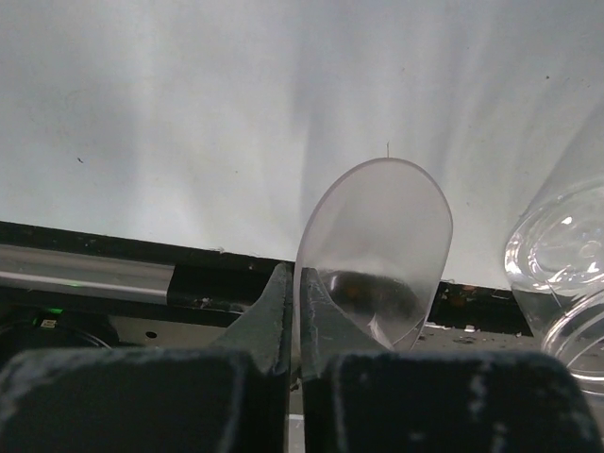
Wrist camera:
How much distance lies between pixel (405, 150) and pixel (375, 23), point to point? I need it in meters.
0.051 m.

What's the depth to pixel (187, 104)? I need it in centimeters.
15.2 cm.

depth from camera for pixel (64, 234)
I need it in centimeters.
19.8 cm.

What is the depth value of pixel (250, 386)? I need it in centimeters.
4.4 cm.

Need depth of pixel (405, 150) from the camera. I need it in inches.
6.5 in.

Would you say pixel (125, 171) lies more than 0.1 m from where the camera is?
Yes.

